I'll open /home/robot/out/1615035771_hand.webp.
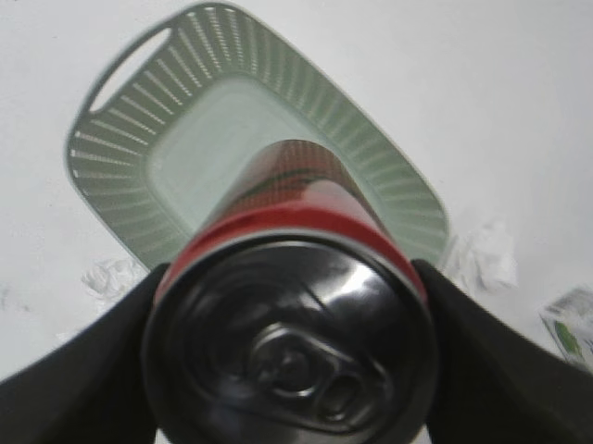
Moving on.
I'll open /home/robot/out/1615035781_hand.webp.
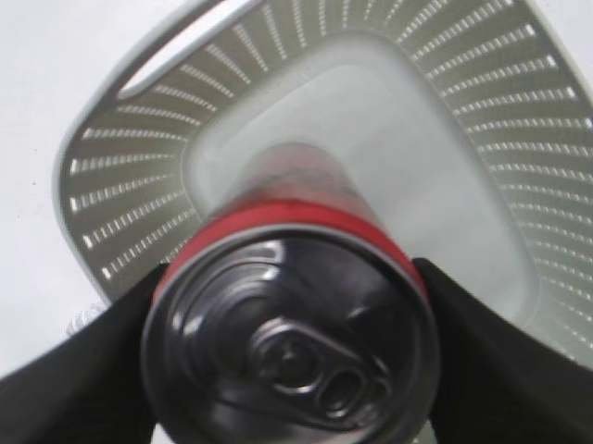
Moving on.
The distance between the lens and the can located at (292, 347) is 8.1 cm.
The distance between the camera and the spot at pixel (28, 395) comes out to 6.7 cm.
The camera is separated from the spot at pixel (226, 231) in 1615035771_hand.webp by 8.7 cm.
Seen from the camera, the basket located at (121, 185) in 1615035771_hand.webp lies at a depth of 33.1 cm.
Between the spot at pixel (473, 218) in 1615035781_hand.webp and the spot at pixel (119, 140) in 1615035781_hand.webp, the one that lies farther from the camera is the spot at pixel (473, 218) in 1615035781_hand.webp.
